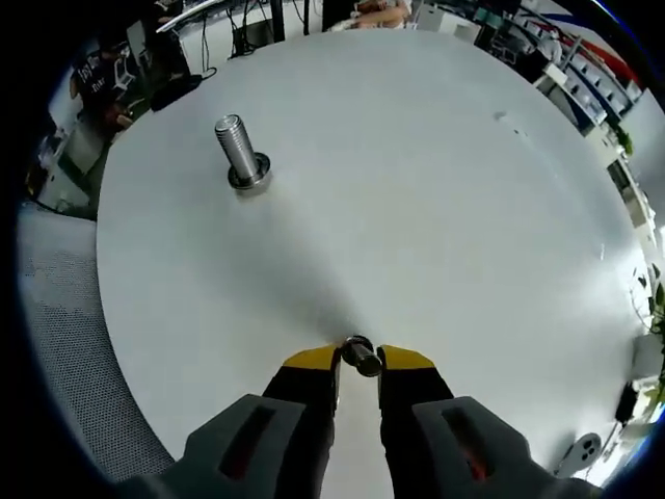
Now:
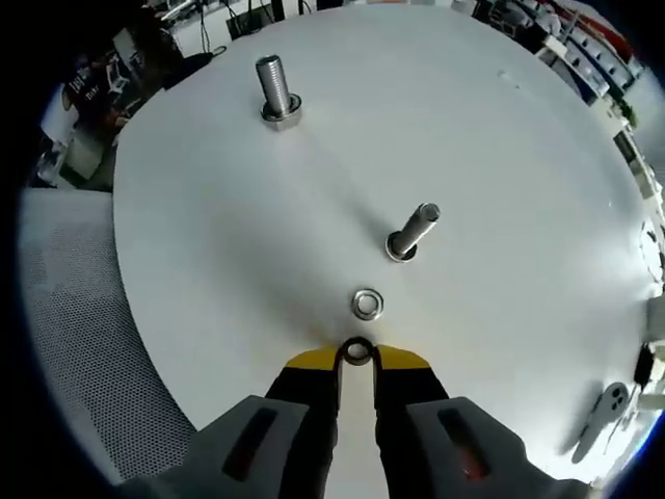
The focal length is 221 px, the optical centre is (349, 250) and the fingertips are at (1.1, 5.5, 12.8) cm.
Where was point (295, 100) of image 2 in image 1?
[264, 161]
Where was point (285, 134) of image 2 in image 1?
[253, 200]
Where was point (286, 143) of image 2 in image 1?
[254, 208]
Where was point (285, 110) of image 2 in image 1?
[252, 176]
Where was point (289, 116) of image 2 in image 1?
[256, 184]
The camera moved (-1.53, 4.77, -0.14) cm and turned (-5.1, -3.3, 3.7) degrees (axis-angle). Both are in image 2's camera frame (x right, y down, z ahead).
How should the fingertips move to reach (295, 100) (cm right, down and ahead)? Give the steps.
In image 1: (264, 161)
Lens distortion: too large to triangulate
Depth by eye ≈ 14.3 cm
Right of the camera ≈ -4.3 cm
Down from the camera ≈ -12.1 cm
From the fingertips = (right, down, depth) - fingertips = (-4.3, -12.1, 14.3) - (1.1, 5.5, 12.8) = (-5.4, -17.6, 1.5) cm
Between the fingers? no
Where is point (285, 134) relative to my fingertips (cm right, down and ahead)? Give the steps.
In image 1: (253, 200)
Lens distortion: too large to triangulate
Depth by eye ≈ 15.7 cm
Right of the camera ≈ -5.3 cm
Down from the camera ≈ -9.5 cm
From the fingertips = (right, down, depth) - fingertips = (-5.3, -9.5, 15.7) - (1.1, 5.5, 12.8) = (-6.4, -15.0, 2.9) cm
Between the fingers? no
